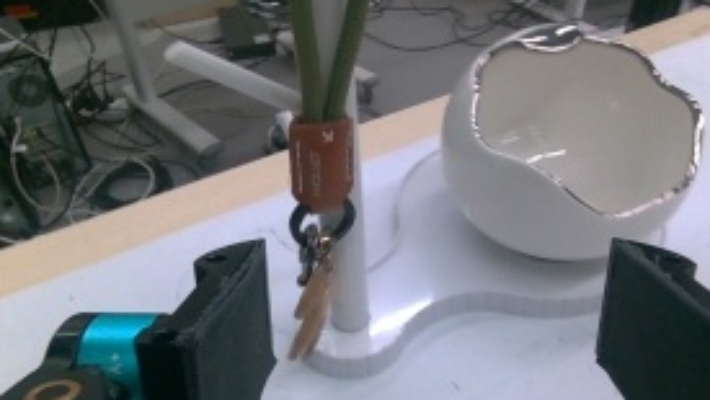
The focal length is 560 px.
> Determine the physical width of the bowl.
(1) 17.2 inches
(2) 4.9 inches
(3) 11.3 inches
(4) 7.4 inches
(2)
> Tell me the distance from the camera to the bowl.
(1) 13.7 inches
(2) 8.5 inches
(1)
